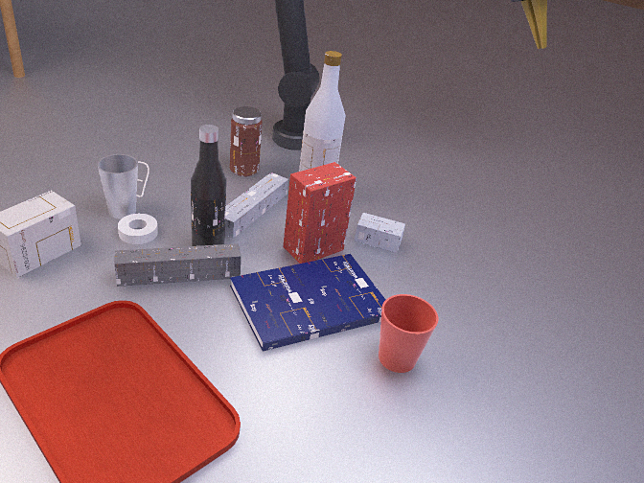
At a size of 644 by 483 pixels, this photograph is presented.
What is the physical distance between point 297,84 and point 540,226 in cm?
59.4

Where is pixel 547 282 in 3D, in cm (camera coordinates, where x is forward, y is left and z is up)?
(110.2, -40.7, -7.4)

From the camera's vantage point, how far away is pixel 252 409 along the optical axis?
0.795 m

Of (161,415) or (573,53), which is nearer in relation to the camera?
(161,415)

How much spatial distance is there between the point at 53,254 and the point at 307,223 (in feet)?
1.419

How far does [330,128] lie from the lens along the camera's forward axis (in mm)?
1112

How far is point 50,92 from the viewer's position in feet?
4.895

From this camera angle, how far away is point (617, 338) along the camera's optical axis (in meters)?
1.002

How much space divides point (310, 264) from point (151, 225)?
0.298 m

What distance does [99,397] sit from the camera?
0.774 m

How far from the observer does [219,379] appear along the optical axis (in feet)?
2.719

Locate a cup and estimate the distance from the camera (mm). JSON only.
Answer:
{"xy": [400, 342], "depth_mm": 835}

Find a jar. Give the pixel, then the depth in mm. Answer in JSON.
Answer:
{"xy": [245, 141], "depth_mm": 1215}

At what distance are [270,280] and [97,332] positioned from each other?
28.5cm

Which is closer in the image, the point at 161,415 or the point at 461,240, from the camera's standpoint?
the point at 161,415

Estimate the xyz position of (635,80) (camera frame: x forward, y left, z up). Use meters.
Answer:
(2.047, -1.042, 0.534)

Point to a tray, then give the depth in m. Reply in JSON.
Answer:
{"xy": [116, 400], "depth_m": 0.774}

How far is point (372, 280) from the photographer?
3.427ft

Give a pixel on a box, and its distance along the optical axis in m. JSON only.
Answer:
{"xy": [33, 233], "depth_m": 0.925}

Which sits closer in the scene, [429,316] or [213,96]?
[429,316]

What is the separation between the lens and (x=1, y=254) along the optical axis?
36.80 inches
